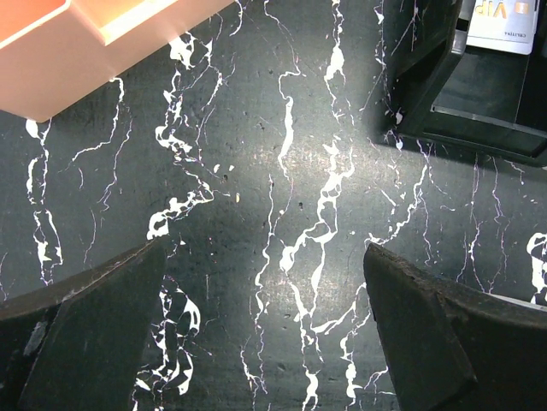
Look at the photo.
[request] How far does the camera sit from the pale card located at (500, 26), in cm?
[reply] 26.7cm
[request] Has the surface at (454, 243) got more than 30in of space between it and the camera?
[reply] no
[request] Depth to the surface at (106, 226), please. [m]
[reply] 0.263m
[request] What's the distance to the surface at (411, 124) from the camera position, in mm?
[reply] 238mm
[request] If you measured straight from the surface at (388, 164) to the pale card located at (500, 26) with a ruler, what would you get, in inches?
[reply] 5.6in
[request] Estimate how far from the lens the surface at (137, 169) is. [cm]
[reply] 26.3cm
